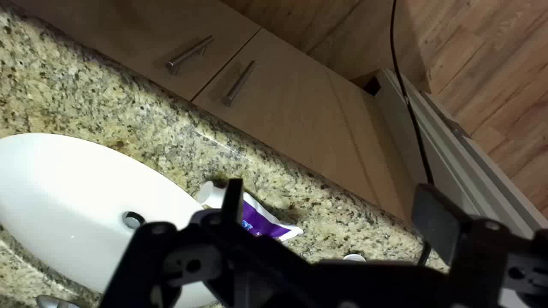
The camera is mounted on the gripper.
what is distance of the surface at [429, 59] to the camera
106.8cm.
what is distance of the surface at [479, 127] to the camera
117.0cm.
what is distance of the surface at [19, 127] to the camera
39.2cm.
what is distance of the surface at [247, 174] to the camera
37.2cm.
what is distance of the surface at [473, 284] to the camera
7.9cm.
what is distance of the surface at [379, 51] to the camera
107.4cm.
